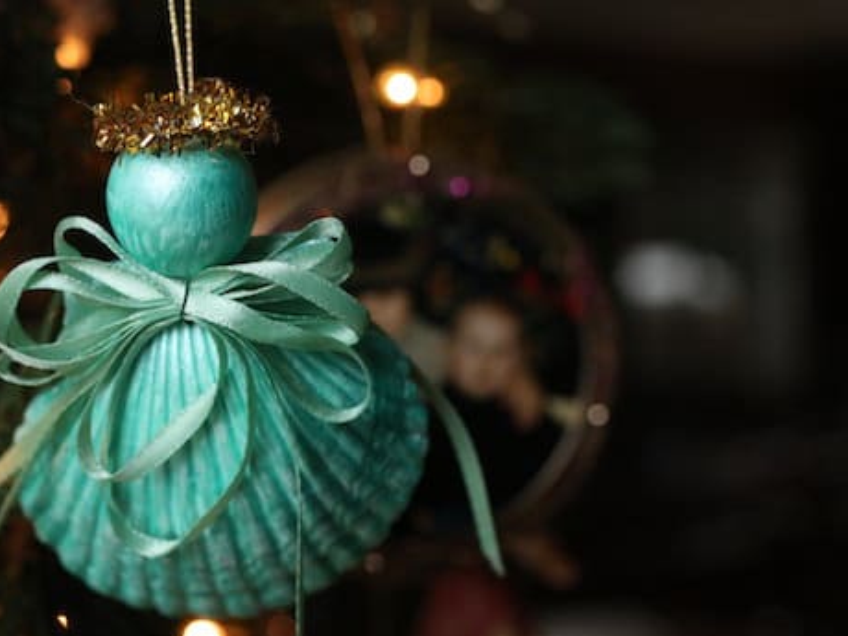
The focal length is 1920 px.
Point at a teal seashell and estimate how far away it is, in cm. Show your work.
Position in the image: (266, 494)
Opposite edges: (34, 524), (424, 439)
Apparent span = √((424 − 34)² + (524 − 439)²) = 399 px
True span ≈ 6.9 cm
Depth = focal length × true span / apparent span = 1920 × 6.9 / 399 = 33.2 cm
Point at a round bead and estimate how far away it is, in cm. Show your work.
Position in the image: (181, 207)
Opposite edges: (107, 209), (255, 205)
Apparent span = √((255 − 107)² + (209 − 205)²) = 148 px
True span ≈ 2.4 cm
Depth = focal length × true span / apparent span = 1920 × 2.4 / 148 = 31.1 cm
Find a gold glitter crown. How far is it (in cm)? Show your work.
Position in the image: (185, 120)
Opposite edges: (94, 129), (270, 113)
Apparent span = √((270 − 94)² + (129 − 113)²) = 177 px
True span ≈ 2.8 cm
Depth = focal length × true span / apparent span = 1920 × 2.8 / 177 = 30.4 cm
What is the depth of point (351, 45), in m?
0.530
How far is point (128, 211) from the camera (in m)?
0.314
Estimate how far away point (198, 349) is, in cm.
31.8
